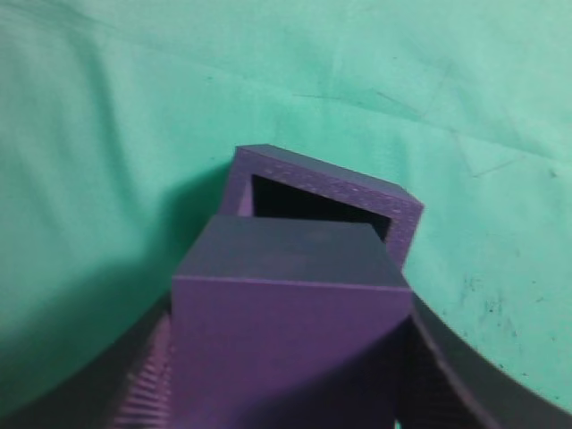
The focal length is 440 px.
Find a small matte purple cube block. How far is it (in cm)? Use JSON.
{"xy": [292, 307], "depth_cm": 10.1}
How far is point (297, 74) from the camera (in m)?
0.257
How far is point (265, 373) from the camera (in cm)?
10.4
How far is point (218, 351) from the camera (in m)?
0.102
